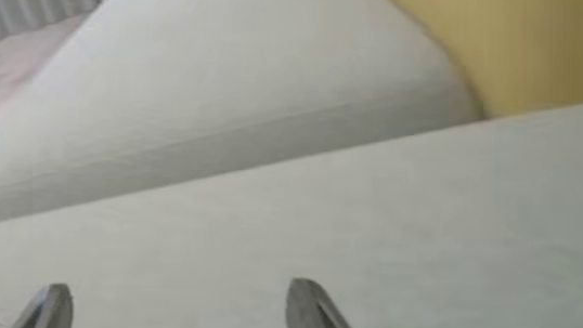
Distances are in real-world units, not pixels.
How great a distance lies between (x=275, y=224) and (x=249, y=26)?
458 mm

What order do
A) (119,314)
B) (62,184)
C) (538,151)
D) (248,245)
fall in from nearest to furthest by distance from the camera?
(119,314) < (248,245) < (538,151) < (62,184)

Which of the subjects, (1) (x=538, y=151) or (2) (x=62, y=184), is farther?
(2) (x=62, y=184)

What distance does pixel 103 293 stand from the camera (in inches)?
9.29

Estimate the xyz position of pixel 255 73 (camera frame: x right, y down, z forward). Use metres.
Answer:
(-0.038, -0.089, 0.558)

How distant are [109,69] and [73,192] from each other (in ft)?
0.678

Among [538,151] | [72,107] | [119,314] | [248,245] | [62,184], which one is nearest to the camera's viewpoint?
[119,314]

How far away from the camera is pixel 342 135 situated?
0.508 meters

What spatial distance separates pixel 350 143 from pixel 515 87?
0.141 meters

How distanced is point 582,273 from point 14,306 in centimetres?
24.0

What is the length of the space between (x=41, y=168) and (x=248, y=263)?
1.183 ft

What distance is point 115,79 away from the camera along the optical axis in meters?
0.617

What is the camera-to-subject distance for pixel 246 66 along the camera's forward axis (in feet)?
1.867

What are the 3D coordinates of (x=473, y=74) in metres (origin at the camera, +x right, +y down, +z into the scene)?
(0.167, -0.082, 0.577)

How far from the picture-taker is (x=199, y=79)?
568 millimetres

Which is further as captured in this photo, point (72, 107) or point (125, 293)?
point (72, 107)

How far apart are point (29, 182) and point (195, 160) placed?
0.174m

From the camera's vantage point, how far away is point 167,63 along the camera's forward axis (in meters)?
0.624

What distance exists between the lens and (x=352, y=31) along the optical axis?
24.22 inches

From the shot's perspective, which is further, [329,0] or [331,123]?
[329,0]

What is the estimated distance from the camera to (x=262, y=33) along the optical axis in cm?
65.0

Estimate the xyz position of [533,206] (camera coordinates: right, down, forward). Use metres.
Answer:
(0.099, 0.019, 0.248)

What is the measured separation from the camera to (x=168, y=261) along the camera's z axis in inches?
9.97
